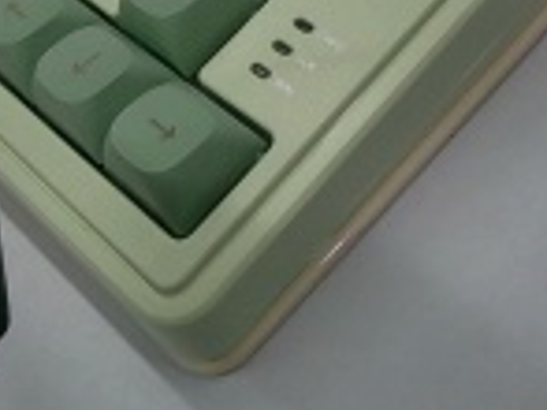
Point (489, 329) lies at roughly 12.2 cm from the camera.
The estimated distance from point (87, 147) to point (169, 199) is 1.7 cm.
The range from the camera to point (280, 102) is 11.9 cm.
Point (184, 31) appears at a camera distance of 12.4 cm.
The range from the camera to point (87, 147) is 12.1 cm.
Point (169, 199) appears at a camera distance of 11.3 cm.
Looking through the camera, point (27, 13) is about 13.2 cm away.
